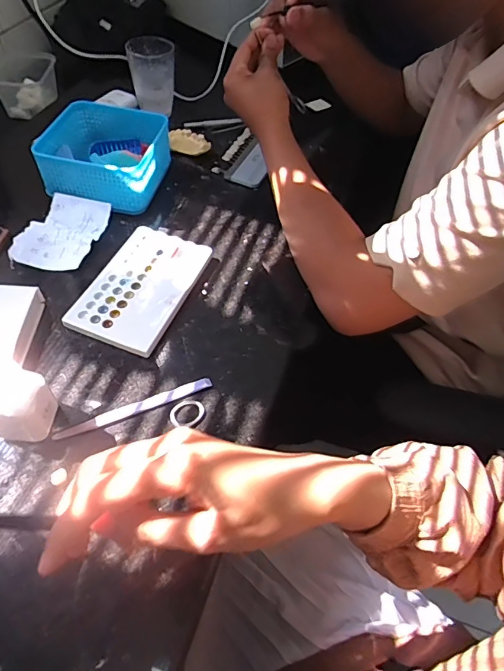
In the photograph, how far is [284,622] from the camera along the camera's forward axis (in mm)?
488

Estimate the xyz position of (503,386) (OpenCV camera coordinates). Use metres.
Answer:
(0.389, 0.079, 0.690)

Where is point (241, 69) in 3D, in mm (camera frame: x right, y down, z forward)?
(-12, -318, 534)

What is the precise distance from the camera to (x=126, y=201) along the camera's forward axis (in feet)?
1.797

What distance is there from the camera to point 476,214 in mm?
389

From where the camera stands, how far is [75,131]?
0.600 m

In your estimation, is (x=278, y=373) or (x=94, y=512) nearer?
(x=94, y=512)

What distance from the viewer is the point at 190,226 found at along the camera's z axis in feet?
1.824

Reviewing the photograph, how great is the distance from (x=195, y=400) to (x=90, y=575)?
156 mm

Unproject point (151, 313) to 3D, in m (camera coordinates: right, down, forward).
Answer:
(-0.103, -0.023, 0.455)

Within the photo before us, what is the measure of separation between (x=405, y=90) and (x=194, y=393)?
0.655m

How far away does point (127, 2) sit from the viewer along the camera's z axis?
86.5cm

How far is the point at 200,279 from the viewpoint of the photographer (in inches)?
19.45

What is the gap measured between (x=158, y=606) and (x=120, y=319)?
25.5 centimetres

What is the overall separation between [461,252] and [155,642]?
392 millimetres

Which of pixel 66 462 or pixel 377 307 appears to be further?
pixel 377 307

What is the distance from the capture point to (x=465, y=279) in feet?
1.355

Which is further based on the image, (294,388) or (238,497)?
(294,388)

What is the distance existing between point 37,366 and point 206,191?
32.0 centimetres

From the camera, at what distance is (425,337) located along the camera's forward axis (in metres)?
0.701

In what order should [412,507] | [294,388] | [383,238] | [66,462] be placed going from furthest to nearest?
[294,388] > [383,238] > [66,462] > [412,507]

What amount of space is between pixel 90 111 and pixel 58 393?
0.416 m

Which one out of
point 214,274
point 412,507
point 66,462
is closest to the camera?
point 412,507
